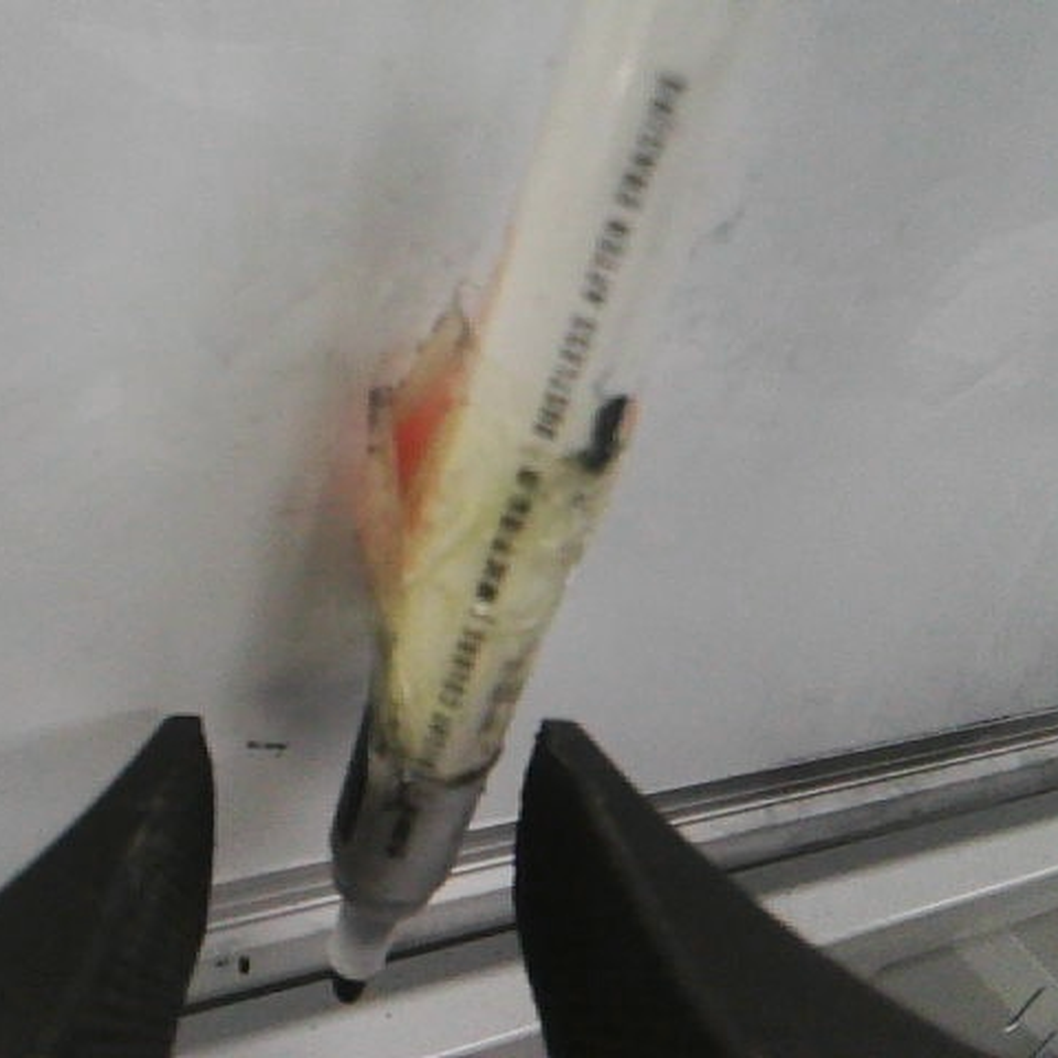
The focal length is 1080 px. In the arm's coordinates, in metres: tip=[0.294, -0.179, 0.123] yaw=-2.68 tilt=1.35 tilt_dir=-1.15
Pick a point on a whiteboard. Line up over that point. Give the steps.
Whiteboard: pixel (49, 281)
Where the gripper would land: (372, 793)
Error right in the picture ≈ -0.038 m
Error up in the picture ≈ 0.007 m
Picture right, in the arm's axes = (cos(yaw), sin(yaw)) = (cos(-2.68), sin(-2.68)) = (-0.895, -0.445)
Picture up, in the arm's axes = (-sin(yaw), cos(yaw)) = (0.445, -0.895)
Move = error right * picture right + error up * picture up = -0.038 * (-0.895, -0.445) + 0.007 * (0.445, -0.895) = (0.037, 0.011) m
Goal = tip + move = (0.294, -0.179) + (0.037, 0.011) = (0.331, -0.168) m
Length of the move = sqrt(0.037^2 + 0.011^2) = 0.039 m
Lined up already (within 0.02 m)? 0.039 >= 0.02, so no
